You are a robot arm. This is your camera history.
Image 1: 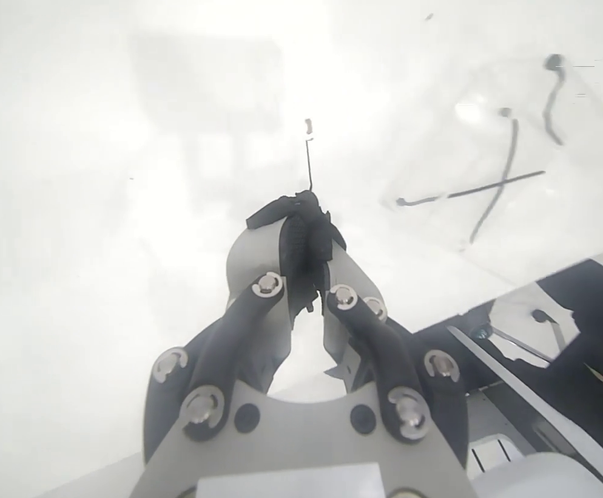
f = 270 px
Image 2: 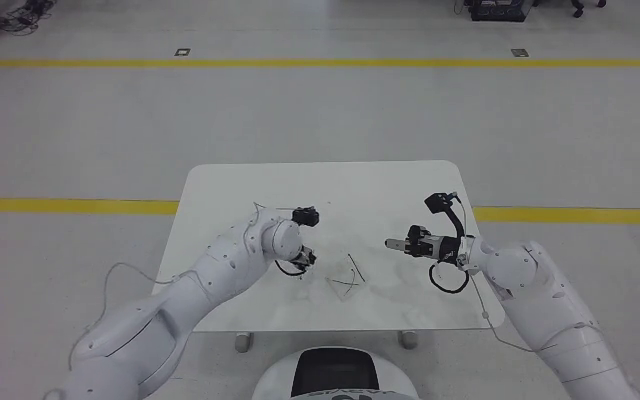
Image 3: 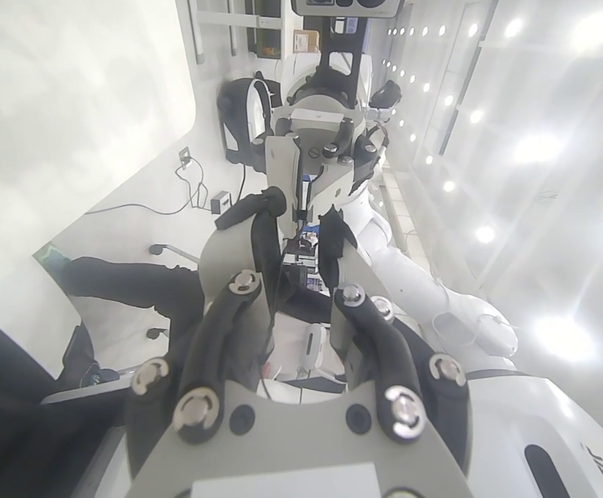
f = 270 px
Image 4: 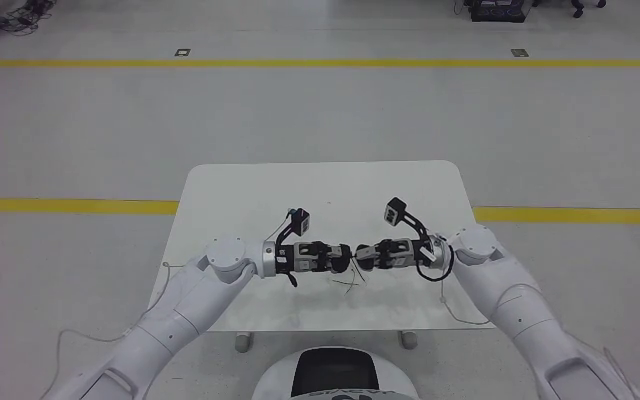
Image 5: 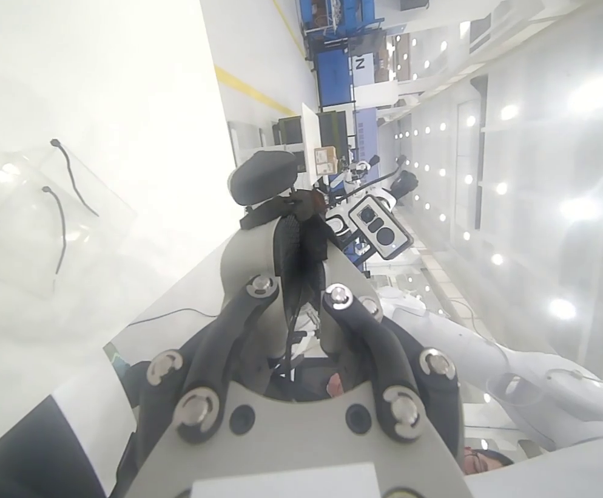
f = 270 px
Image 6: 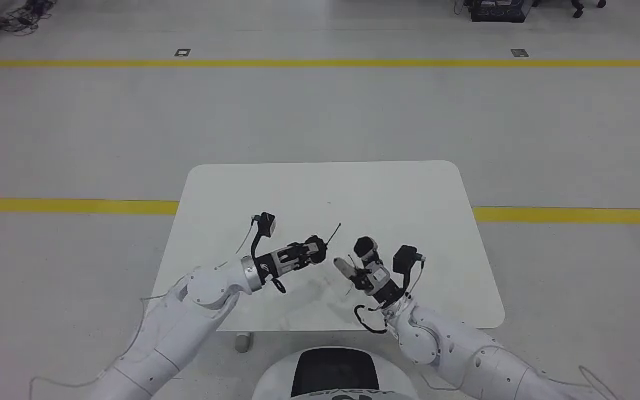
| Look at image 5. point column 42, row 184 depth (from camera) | 9.5 in. |
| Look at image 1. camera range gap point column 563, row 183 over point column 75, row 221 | 1.3 in. |
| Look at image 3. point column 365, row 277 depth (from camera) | 4.2 in. |
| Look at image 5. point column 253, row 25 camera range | 101.2 in. |
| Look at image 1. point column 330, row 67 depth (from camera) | 5.0 in. |
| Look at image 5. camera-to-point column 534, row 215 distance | 157.8 in. |
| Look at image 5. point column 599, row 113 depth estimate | 119.5 in. |
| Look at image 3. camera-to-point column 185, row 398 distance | 2.6 in. |
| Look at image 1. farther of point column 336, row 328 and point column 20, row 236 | Point column 20, row 236. |
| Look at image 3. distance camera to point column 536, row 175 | 136.3 in. |
